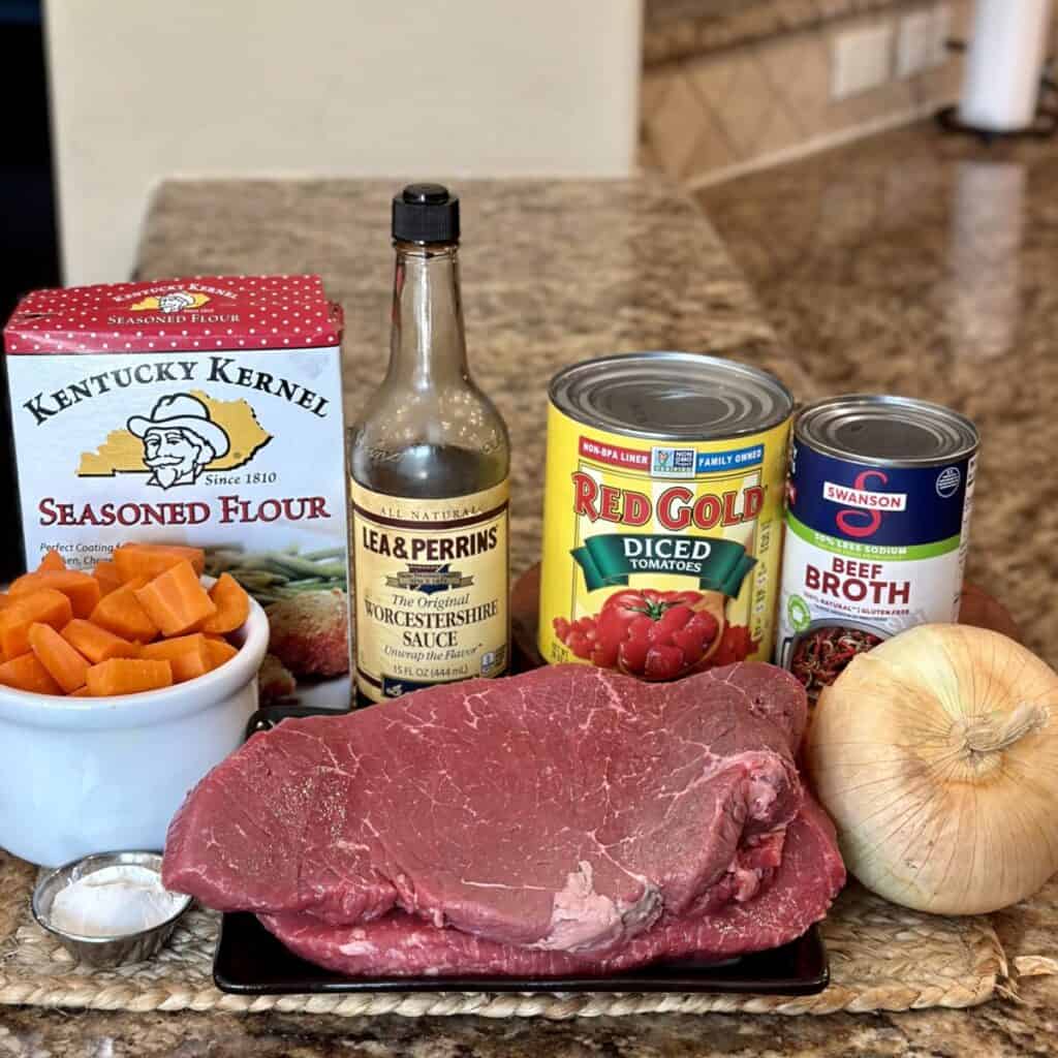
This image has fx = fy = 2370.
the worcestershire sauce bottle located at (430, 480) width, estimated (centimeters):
6.2
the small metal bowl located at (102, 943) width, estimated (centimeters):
5.2
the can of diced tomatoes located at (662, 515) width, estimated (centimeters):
9.6
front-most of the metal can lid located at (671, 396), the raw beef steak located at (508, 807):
raw beef steak
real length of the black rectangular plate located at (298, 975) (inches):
8.7
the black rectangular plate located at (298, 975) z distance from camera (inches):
33.7
